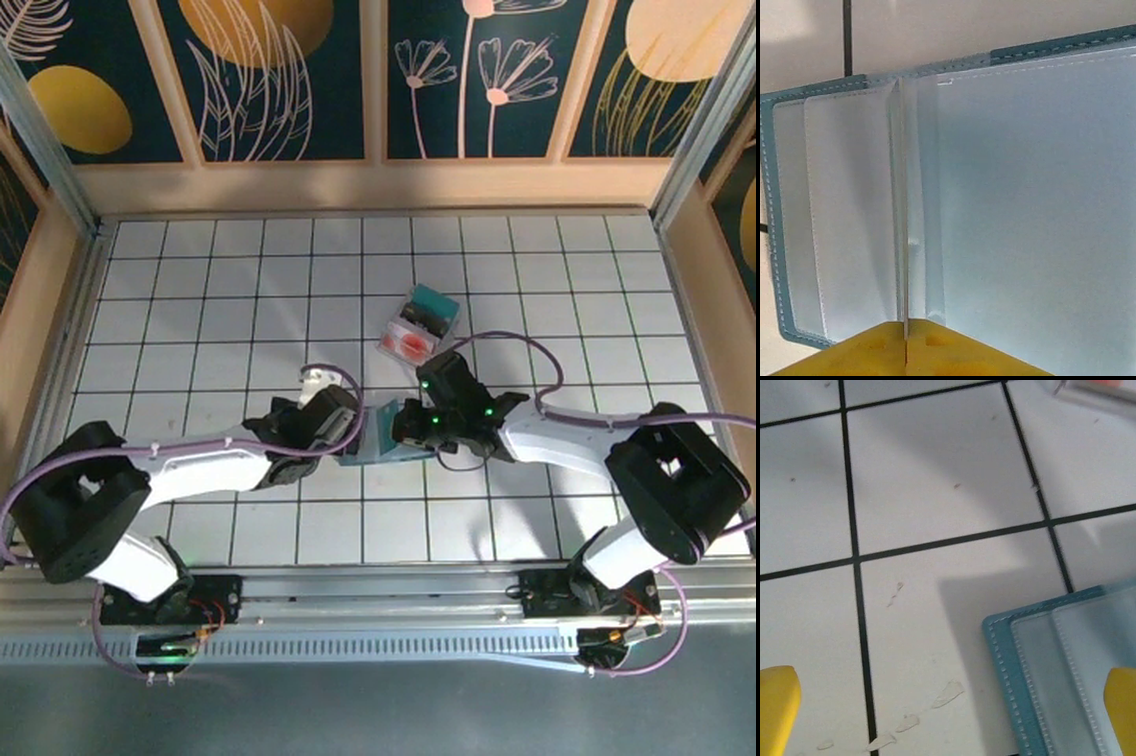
Prompt: How far am I from the thin sheet at (902, 208), measured at the fingertips?
Response: 4.4 centimetres

